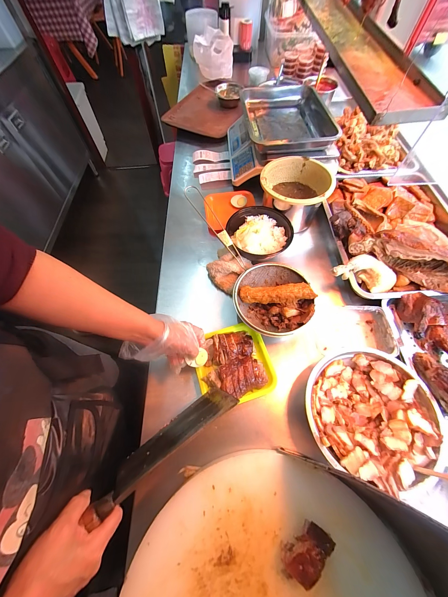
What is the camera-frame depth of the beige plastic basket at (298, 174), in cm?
60.6
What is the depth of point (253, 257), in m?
0.56
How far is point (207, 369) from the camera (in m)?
0.44
